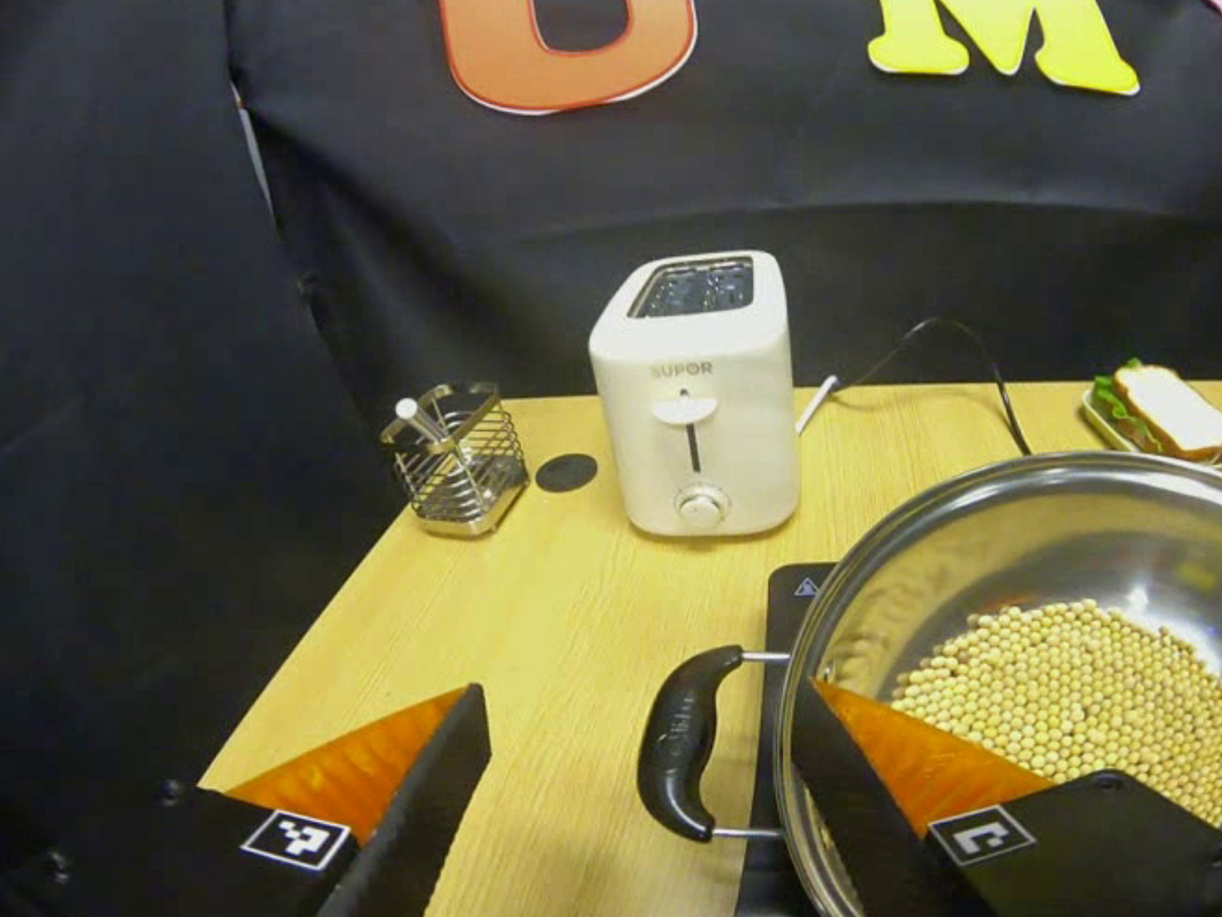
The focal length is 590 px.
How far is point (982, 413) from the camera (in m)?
0.468
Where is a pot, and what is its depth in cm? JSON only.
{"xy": [1139, 532], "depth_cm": 19.9}
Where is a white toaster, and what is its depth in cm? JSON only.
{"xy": [692, 328], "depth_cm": 32.4}
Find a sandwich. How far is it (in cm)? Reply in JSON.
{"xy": [1146, 402], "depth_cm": 36.6}
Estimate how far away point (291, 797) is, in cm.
7.7
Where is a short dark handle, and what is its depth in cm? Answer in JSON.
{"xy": [676, 750], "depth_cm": 13.5}
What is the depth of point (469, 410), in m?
0.441
